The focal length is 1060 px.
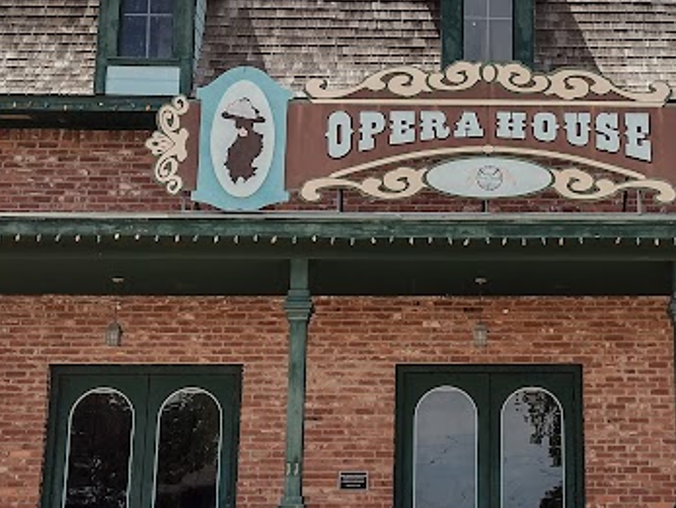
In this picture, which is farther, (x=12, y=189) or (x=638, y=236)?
(x=12, y=189)

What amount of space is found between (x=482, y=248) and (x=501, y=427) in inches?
87.0

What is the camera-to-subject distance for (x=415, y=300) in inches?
418

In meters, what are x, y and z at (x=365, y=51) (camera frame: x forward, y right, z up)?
(11.46, 0.31, 2.15)

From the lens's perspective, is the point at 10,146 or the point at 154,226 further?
the point at 10,146

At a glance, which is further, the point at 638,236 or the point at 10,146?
the point at 10,146

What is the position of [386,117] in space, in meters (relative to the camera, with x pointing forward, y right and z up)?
(9.89, 0.47, 1.26)

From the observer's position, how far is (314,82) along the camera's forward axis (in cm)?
1118

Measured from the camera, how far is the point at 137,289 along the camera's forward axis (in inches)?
421

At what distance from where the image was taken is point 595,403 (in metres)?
10.1

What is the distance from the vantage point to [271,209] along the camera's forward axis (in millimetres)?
10751

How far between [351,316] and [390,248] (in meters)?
1.69

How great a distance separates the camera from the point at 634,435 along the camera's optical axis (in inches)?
395

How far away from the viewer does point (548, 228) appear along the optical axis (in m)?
8.80

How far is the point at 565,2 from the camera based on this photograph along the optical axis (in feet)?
38.1

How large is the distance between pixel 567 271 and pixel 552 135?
4.21ft

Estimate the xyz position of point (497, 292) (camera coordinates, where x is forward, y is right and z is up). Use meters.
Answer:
(10.45, 1.59, -0.39)

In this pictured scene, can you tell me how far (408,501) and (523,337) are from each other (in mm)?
1961

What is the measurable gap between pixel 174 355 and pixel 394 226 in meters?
3.02

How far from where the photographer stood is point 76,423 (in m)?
10.8

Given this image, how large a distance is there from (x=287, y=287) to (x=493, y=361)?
2147mm
